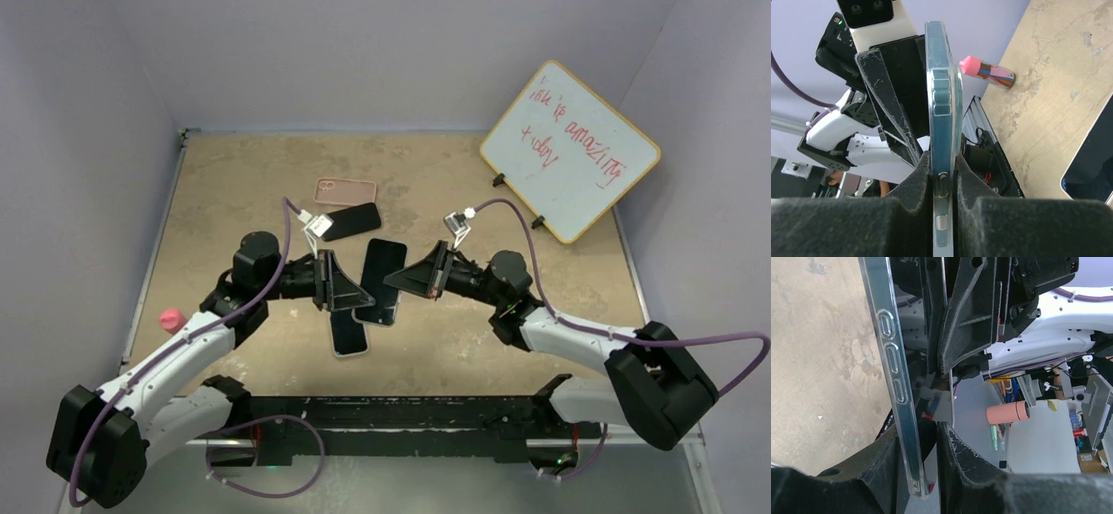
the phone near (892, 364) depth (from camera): 10.2 centimetres.
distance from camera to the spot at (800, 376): 28.8 centimetres.
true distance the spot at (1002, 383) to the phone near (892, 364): 99.1 centimetres.
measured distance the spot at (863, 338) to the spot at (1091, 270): 60.4 centimetres.
